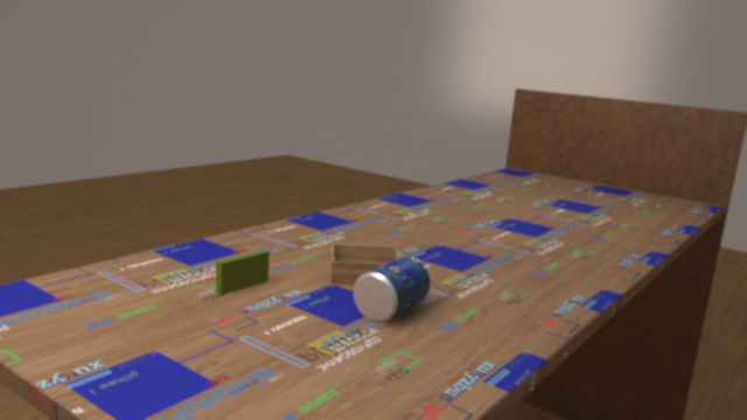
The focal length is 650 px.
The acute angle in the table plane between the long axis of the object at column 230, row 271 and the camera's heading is 39°.
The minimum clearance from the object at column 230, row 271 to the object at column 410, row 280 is 178 millimetres.
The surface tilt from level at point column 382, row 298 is 90°.
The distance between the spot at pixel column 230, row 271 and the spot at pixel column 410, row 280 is 277 millimetres.
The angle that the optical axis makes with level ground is 14°.
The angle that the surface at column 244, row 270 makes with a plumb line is 0°.
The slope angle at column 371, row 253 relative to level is 90°.
